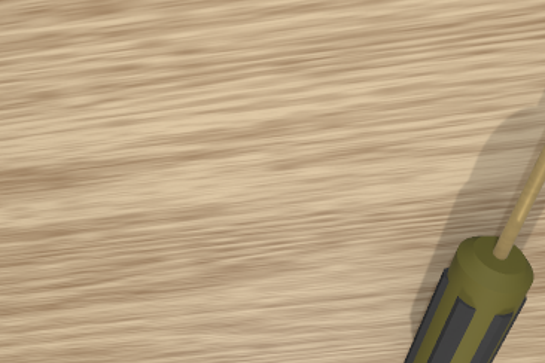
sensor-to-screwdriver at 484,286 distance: 5.6 inches
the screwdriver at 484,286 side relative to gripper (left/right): Right
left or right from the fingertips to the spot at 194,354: Left
